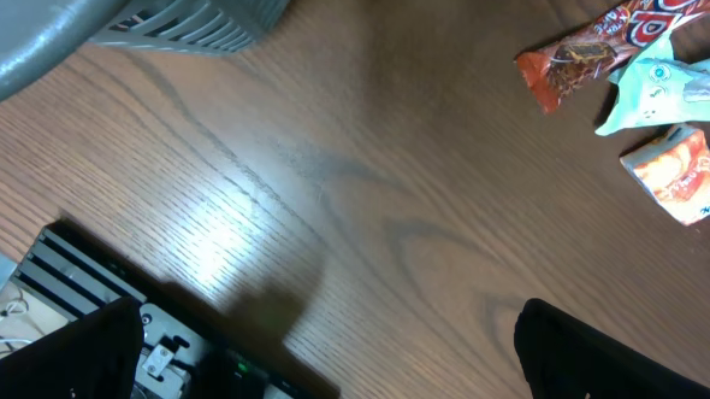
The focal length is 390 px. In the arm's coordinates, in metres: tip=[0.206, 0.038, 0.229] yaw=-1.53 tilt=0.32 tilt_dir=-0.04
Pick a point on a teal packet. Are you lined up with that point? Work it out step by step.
Teal packet: at (663, 98)
Spot straight below the gripper: (319, 182)
Offset right in the image ≈ 0.251 m
Offset up in the image ≈ 0.070 m
Image right, in the arm's axes = (cos(yaw), sin(yaw)) = (cos(-1.53), sin(-1.53)) = (0.041, -0.999)
Image up, in the arm's axes = (-sin(yaw), cos(yaw)) = (0.999, 0.041)
Move = offset right · image right + offset up · image up = 0.251 · (0.041, -0.999) + 0.070 · (0.999, 0.041) = (0.080, -0.248) m
New position = tip + move = (0.206, 0.038) + (0.080, -0.248) = (0.286, -0.210) m
Length of the move = √(0.080² + (-0.248)²) = 0.261 m
Lined up (within 0.02 m)? 0.261 ≥ 0.02, so no
